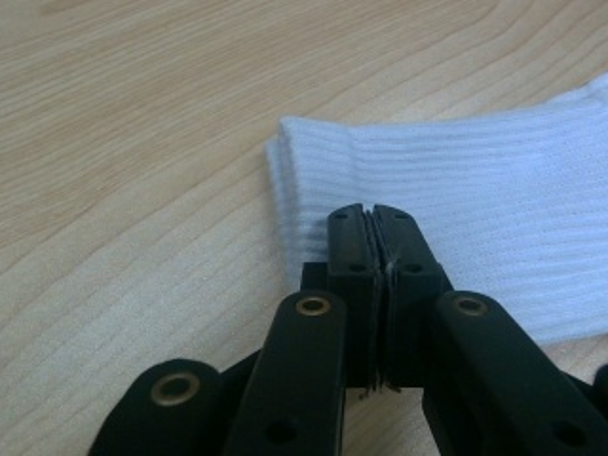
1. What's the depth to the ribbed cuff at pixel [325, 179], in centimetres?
10.5 cm
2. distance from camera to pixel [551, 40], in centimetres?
14.8 cm
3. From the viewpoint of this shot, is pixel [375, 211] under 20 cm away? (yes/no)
yes
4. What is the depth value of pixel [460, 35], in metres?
0.151 m
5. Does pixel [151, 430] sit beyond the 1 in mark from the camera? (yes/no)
yes
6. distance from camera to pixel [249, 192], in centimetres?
12.9 cm
